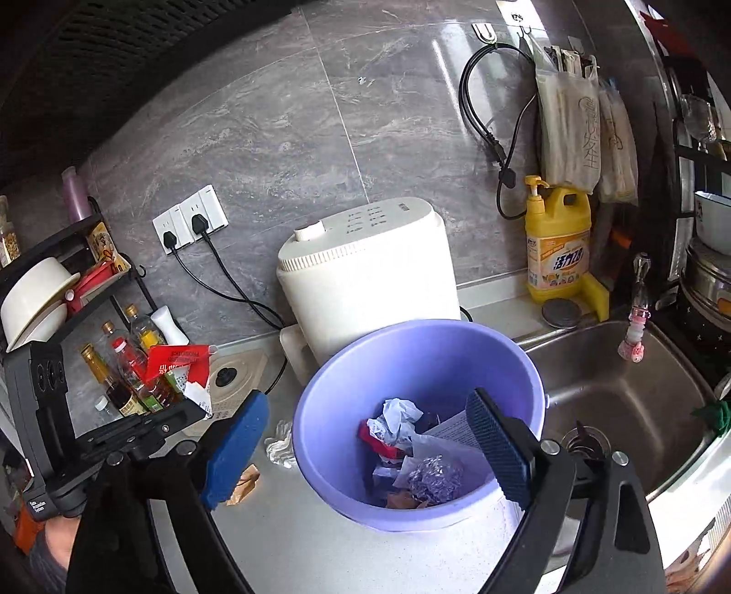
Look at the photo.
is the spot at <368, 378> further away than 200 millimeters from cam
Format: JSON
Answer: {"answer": true}
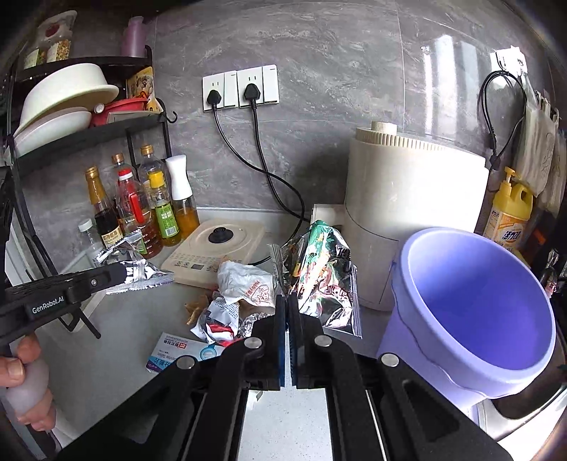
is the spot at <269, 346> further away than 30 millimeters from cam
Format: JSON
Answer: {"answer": true}
